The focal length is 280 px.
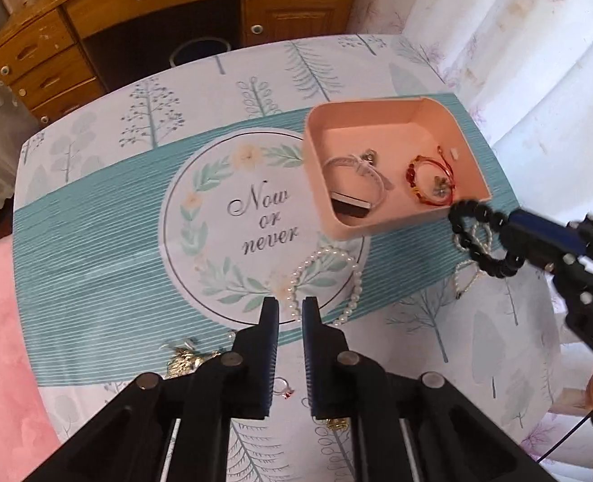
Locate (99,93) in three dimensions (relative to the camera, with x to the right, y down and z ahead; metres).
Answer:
(-0.666, -0.492, 0.661)

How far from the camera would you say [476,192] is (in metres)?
0.25

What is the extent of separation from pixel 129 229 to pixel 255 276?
0.454ft

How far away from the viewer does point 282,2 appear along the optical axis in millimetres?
577

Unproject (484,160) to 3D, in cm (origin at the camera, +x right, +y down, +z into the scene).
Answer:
(26.1, -10.8, 30.7)

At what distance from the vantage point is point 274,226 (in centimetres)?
25.7

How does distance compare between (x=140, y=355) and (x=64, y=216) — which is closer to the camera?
(x=140, y=355)

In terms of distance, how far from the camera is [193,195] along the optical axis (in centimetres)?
25.7

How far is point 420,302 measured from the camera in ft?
0.82

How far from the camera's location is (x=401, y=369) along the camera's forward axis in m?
0.23

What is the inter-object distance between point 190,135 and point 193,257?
13.6 centimetres

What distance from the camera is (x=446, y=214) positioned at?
0.850 ft

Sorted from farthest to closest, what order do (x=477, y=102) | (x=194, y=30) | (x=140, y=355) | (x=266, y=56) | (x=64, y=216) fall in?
(x=194, y=30) → (x=477, y=102) → (x=266, y=56) → (x=64, y=216) → (x=140, y=355)

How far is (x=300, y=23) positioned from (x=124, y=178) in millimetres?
763

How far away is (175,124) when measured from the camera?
27.6 cm

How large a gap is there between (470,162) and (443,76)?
0.41 metres

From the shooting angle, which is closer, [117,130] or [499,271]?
[499,271]

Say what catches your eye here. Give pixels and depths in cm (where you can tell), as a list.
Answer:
- pearl bracelet (355, 276)
- printed tablecloth (96, 235): 23.7 cm
- tray (362, 231): 23.0 cm
